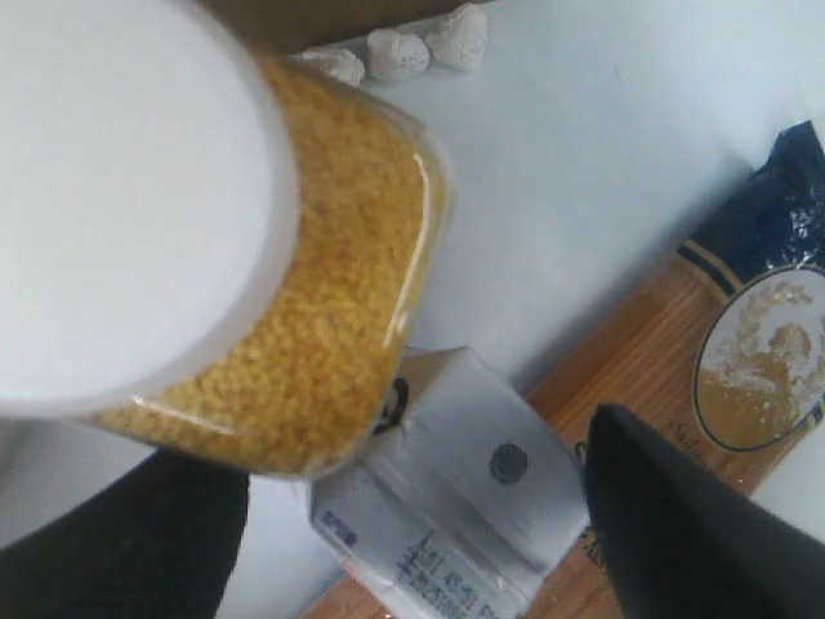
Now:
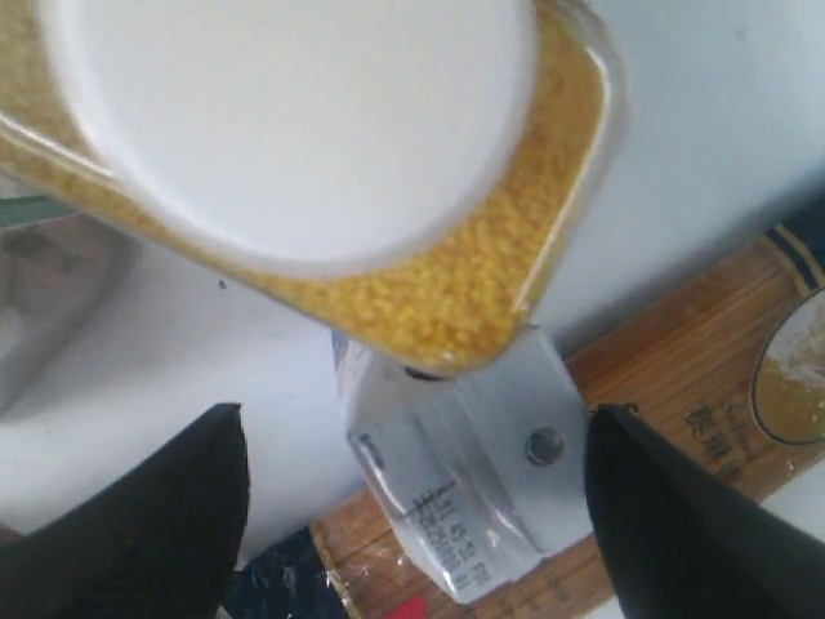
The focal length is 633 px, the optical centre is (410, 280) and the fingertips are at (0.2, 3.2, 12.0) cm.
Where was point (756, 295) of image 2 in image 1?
[679, 312]
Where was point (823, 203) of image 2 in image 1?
[726, 211]
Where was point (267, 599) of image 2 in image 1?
out of view
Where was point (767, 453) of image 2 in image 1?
[725, 465]
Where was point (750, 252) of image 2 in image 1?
[667, 271]
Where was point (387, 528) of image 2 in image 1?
[377, 605]
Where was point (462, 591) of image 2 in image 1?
out of view
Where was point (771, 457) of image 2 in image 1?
[730, 468]
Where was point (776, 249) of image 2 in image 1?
[690, 264]
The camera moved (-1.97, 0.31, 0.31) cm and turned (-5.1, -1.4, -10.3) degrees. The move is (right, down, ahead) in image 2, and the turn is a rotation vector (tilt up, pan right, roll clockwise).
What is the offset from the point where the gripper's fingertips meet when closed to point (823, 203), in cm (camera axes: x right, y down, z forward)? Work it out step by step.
Match in image 1: (726, 211)
Lens distortion: small
Corrected for the turn = (726, 211) rotated by (5.1, 1.4, 10.3) degrees = (761, 213)
Parallax in x = 761 - 823 = -62 px
Pixels from centre = 761 - 410 = 351 px
Depth = (focal length · move right - pixels from centre · move ahead) / parallax = (633 · (-1.97) - 351 · 0.31) / (-62) = (-1247.01 - 108.81) / (-62) = -1355.82 / (-62) = 21.9 cm
Right of the camera ≈ 14.1 cm
Down from the camera ≈ -2.7 cm
From the fingertips = (right, down, depth) - fingertips = (14.1, -2.7, 21.9) - (0.2, 3.2, 12.0) = (13.9, -5.9, 9.9) cm
If I closed now, would that point be between the fingertips? no
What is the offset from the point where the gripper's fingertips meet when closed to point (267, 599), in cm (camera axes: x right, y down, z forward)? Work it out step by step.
Match in image 1: out of view, so can't triangulate
Estimated depth ≈ 20.2 cm
Right of the camera ≈ -4.5 cm
Down from the camera ≈ 10.0 cm
From the fingertips = (right, down, depth) - fingertips = (-4.5, 10.0, 20.2) - (0.2, 3.2, 12.0) = (-4.7, 6.8, 8.2) cm
If I closed now, would that point be between the fingertips? no
